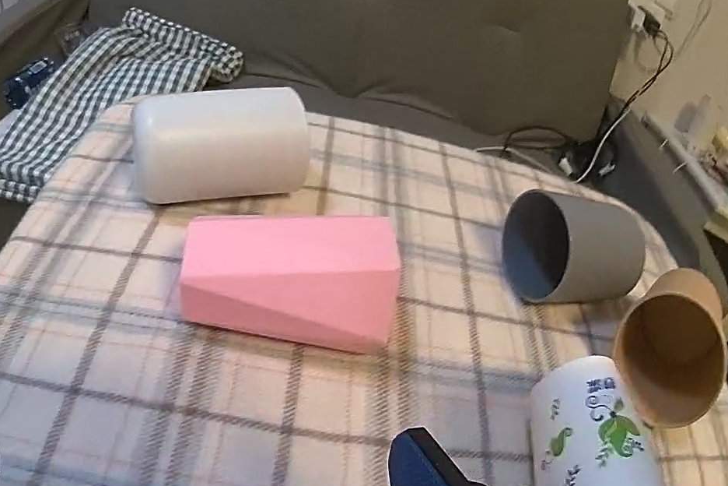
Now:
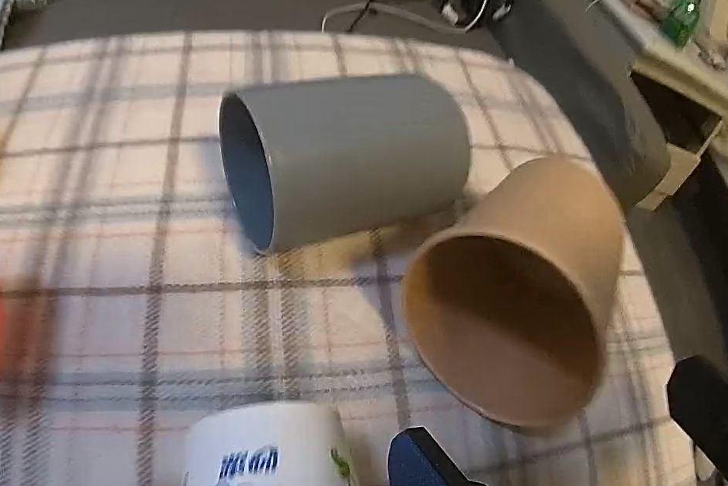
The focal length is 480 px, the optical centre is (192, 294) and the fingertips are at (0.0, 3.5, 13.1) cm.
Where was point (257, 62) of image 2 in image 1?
[492, 177]
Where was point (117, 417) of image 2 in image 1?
[462, 392]
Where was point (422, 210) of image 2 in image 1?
[607, 295]
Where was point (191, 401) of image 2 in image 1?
[505, 388]
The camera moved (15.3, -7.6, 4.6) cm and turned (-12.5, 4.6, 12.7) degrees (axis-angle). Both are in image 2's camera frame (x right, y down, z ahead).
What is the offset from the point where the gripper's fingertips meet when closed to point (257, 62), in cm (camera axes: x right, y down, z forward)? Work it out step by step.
Same point in image 1: (492, 177)
Lens distortion: too large to triangulate
Estimated depth ≈ 28.3 cm
Right of the camera ≈ 4.3 cm
Down from the camera ≈ -15.0 cm
Offset = (right, down, depth) - fingertips = (4.3, -15.0, 28.3) - (0.0, 3.5, 13.1) = (4.3, -18.5, 15.2) cm
Between the fingers? no
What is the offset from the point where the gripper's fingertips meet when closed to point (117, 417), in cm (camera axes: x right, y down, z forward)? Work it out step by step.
Same point in image 1: (462, 392)
Lens distortion: too large to triangulate
Estimated depth ≈ 18.1 cm
Right of the camera ≈ -2.9 cm
Down from the camera ≈ 4.8 cm
Offset = (right, down, depth) - fingertips = (-2.9, 4.8, 18.1) - (0.0, 3.5, 13.1) = (-2.9, 1.3, 5.0) cm
Between the fingers? no
